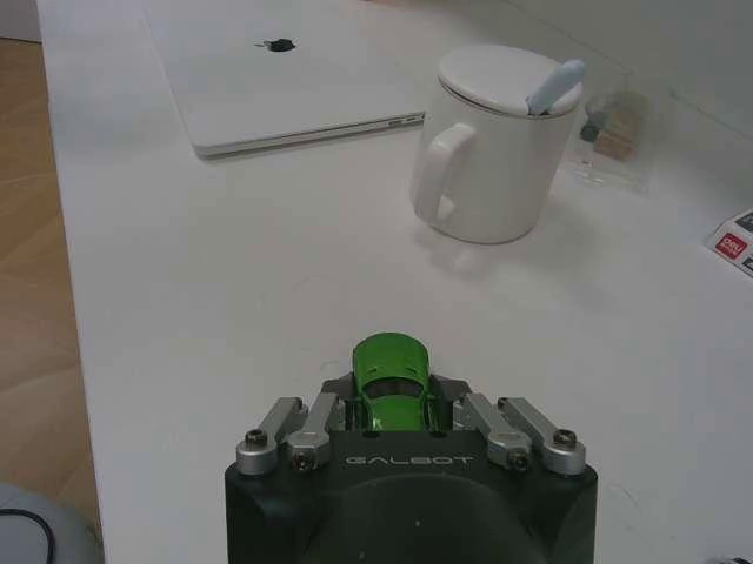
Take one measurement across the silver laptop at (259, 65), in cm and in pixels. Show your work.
Physical span ≈ 20.6 cm
Edges: (169, 79), (377, 49)
Span in pixels = sqrt((377 - 169)^2 + (79 - 49)^2) = 210 px
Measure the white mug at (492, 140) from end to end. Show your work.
Physical span ≈ 12.1 cm
Edges: (466, 239), (518, 49)
Span in pixels = sqrt((518 - 466)^2 + (239 - 49)^2) = 197 px
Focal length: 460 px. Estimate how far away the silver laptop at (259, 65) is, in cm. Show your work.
Distance from the camera = focal length * physical span / span in pixels = 460 * 20.6 / 210 = 45.1 cm
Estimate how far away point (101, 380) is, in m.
0.22
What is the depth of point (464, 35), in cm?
54.9
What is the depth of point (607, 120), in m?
0.40
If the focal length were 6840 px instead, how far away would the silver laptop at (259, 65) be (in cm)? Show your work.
Distance from the camera = focal length * physical span / span in pixels = 6840 * 20.6 / 210 = 671.0 cm
